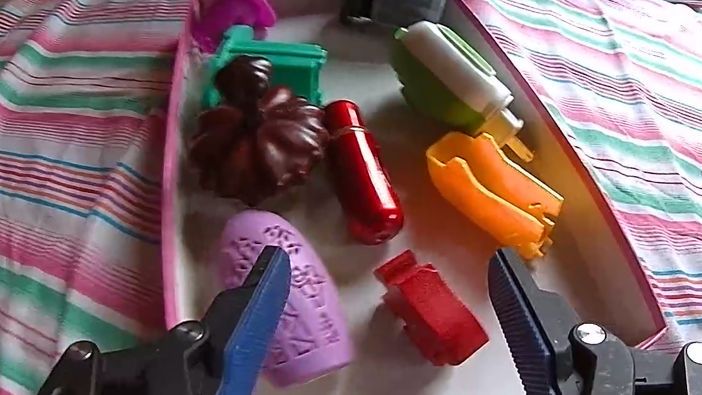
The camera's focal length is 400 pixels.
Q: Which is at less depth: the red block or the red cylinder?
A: The red block.
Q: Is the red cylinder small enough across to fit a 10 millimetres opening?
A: No.
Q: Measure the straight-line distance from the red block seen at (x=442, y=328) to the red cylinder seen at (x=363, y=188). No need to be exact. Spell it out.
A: Seventy millimetres.
